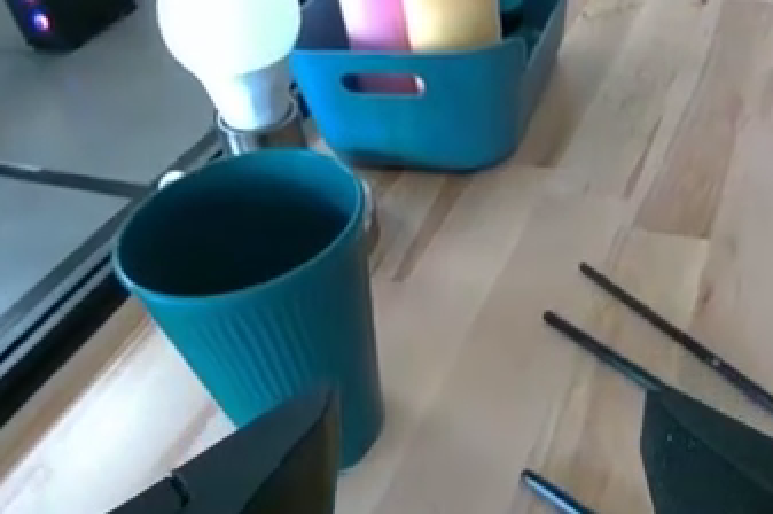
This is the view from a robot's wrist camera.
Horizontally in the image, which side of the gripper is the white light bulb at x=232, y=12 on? left
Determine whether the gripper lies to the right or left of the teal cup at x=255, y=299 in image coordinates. right
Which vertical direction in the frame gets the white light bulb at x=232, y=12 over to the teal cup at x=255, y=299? down
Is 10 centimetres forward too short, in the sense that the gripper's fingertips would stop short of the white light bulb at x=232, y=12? yes
